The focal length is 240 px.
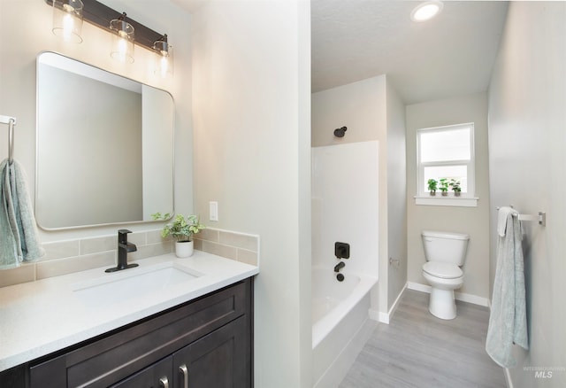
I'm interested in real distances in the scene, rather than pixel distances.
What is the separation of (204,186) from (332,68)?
1651 mm

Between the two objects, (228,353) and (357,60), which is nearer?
(228,353)

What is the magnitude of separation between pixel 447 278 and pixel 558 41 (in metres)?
2.23

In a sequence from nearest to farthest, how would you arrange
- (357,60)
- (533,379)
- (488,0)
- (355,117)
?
(533,379) < (488,0) < (357,60) < (355,117)

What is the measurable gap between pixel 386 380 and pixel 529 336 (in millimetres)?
970

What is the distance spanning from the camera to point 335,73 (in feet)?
7.71

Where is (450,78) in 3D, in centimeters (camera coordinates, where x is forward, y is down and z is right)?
(243, -118, 171)

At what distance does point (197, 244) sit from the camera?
161cm

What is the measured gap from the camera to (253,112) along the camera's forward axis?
130cm

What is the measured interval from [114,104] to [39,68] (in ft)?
1.01

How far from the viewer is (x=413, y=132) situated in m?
3.15

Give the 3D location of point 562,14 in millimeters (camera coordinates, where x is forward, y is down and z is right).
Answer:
(701, -528, 822)

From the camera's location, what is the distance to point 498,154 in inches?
76.0

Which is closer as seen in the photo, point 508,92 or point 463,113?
point 508,92

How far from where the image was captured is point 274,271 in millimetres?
1234

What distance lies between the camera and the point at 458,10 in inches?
59.1

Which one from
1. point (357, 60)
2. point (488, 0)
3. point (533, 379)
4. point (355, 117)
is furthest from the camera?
point (355, 117)

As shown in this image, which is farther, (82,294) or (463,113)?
(463,113)

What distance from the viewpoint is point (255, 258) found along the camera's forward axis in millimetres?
1296

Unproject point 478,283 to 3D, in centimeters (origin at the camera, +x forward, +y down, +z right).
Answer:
(280, 106, 230)

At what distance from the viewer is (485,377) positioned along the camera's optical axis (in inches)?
66.4

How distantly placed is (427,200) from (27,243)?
3538mm

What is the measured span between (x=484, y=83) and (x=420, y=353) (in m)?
2.74
